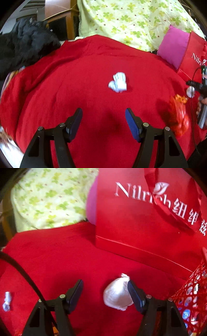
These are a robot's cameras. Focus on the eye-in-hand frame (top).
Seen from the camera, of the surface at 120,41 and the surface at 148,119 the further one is the surface at 120,41.
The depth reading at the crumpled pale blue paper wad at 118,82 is 24 cm.
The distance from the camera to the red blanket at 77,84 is 26 cm.
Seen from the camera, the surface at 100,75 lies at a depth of 30 cm.
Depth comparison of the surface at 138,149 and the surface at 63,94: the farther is the surface at 63,94.
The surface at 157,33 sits 54 cm from the camera.
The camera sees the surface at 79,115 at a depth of 10 cm.
